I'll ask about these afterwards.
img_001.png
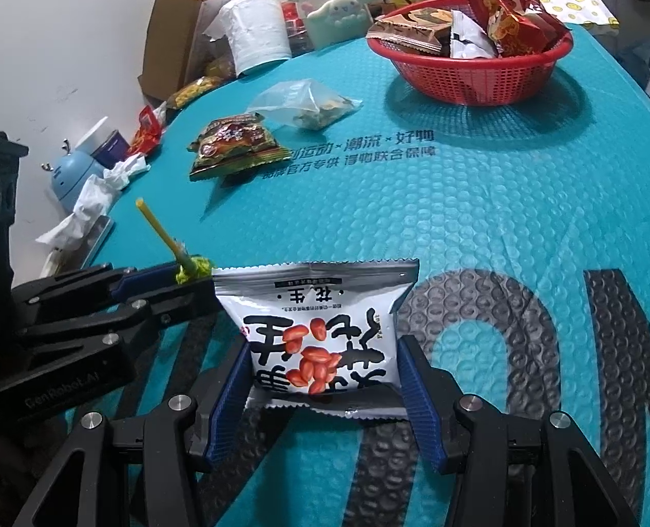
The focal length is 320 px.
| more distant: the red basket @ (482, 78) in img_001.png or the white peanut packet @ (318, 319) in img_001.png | The red basket. |
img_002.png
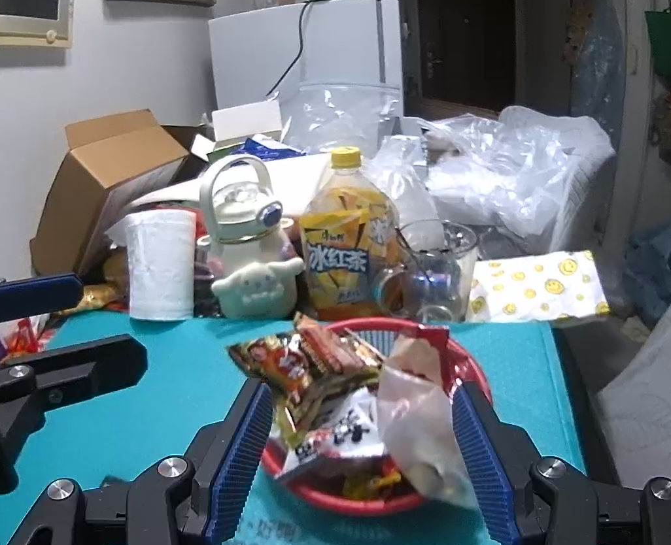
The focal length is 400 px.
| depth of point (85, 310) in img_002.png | 499 mm. |
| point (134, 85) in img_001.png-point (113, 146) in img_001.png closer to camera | Point (113, 146) in img_001.png. |
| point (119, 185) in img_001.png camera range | 353 mm. |
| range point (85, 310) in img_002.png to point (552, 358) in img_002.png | 592 mm. |
